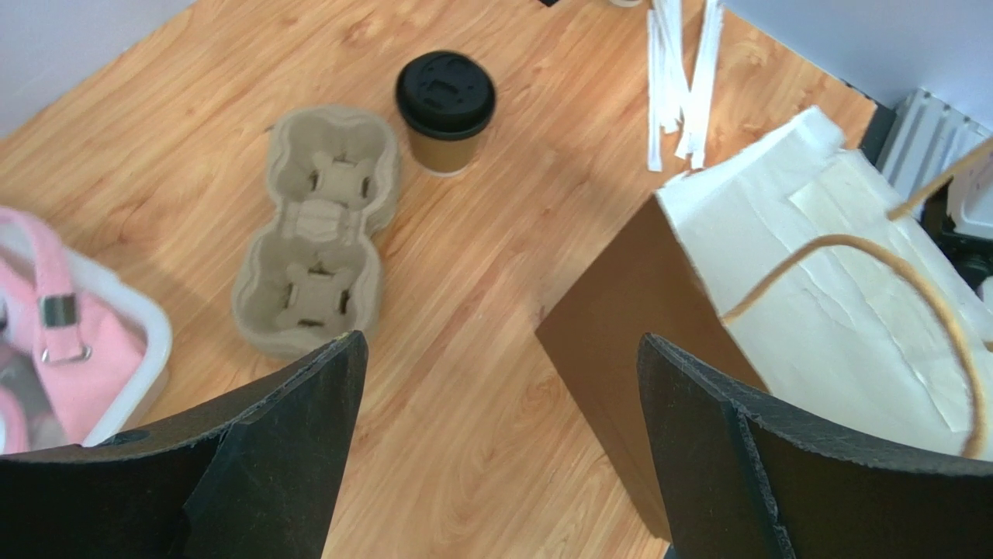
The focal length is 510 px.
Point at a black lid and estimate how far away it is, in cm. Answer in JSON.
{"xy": [446, 94], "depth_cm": 43.0}
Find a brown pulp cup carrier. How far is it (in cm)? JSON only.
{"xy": [308, 284], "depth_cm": 42.4}
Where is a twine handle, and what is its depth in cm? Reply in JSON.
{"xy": [897, 265], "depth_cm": 24.0}
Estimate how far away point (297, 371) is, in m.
0.11
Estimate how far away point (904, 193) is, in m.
0.61
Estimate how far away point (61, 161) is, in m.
0.46
